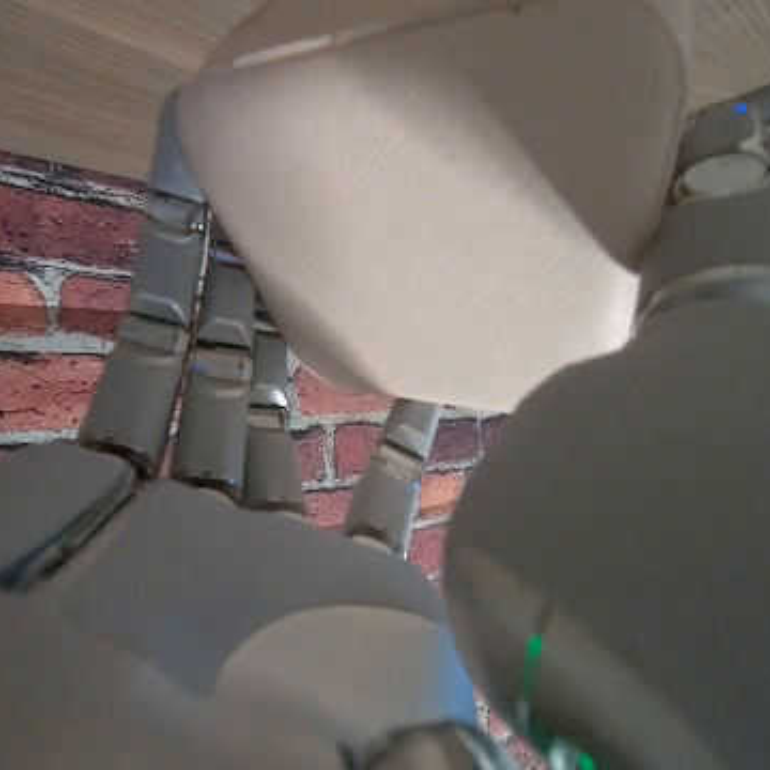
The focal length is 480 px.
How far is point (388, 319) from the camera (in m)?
0.115
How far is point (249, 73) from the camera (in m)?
0.089
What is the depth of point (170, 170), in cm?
10.9
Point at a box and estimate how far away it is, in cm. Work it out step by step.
Pixel: (437, 193)
Edge pixels: (210, 205), (661, 205)
Apparent size = 661 - 210 = 451 px
Physical size ~ 8.8 cm
Depth = focal length * physical size / apparent size = 480 * 8.8 / 451 = 9.4 cm
